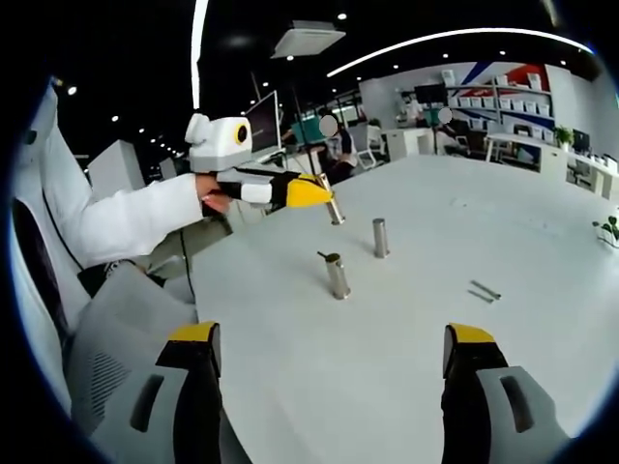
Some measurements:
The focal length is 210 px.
the point at column 422, row 340 camera range:
183 mm
the point at column 463, row 103/the point at column 398, row 315 farther from lens:
the point at column 463, row 103
front-most of the point at column 400, row 85, the point at column 398, row 152:
the point at column 398, row 152
nearer item, the point at column 420, row 300 vs the point at column 364, row 383:
the point at column 364, row 383
true distance the point at column 364, row 383 to the point at column 398, row 152:
3609 mm
direct distance the point at column 420, row 300–the point at column 463, row 103:
5639 mm
